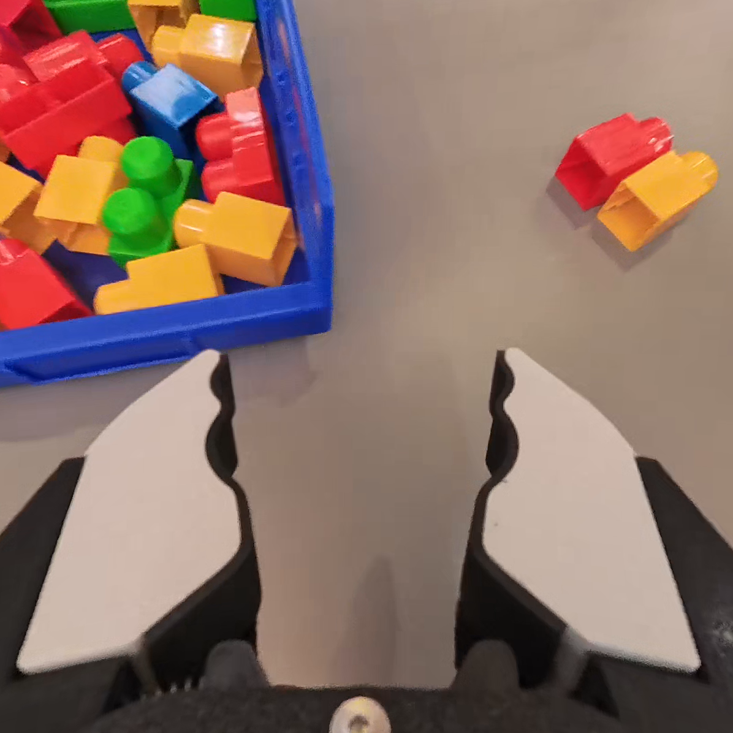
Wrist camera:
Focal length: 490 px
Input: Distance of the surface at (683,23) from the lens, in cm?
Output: Approx. 35.8 centimetres
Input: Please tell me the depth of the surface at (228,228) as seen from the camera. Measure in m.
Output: Approx. 0.250 metres
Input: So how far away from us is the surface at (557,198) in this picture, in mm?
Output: Approx. 304 millimetres
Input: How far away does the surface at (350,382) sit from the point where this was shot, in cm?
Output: Approx. 26.0 centimetres
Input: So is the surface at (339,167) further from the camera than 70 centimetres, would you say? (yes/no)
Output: No
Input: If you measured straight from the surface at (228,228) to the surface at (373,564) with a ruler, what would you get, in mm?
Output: Approx. 179 millimetres
